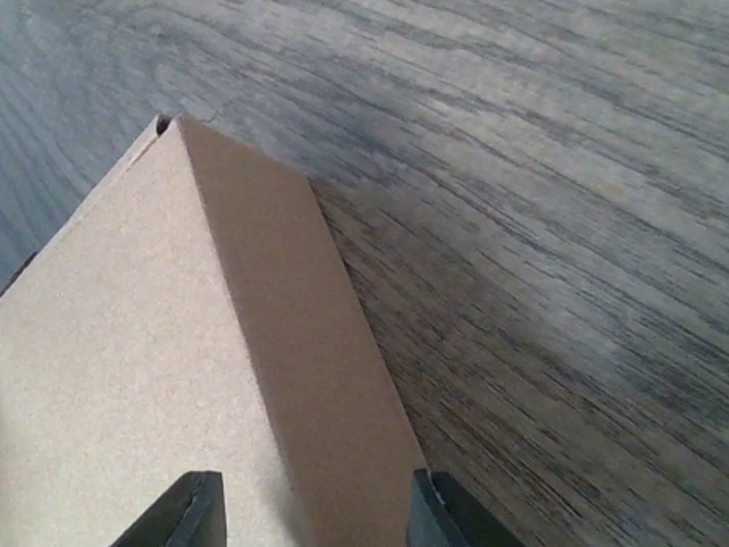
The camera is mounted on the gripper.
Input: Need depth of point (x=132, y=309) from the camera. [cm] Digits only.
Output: 13.2
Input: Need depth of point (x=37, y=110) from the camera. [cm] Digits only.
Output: 29.2
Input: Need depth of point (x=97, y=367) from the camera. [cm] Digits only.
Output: 13.8
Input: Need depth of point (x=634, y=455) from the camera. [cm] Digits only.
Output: 12.0
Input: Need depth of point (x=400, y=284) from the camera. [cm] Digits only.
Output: 15.5
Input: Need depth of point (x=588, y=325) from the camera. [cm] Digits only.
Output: 12.8
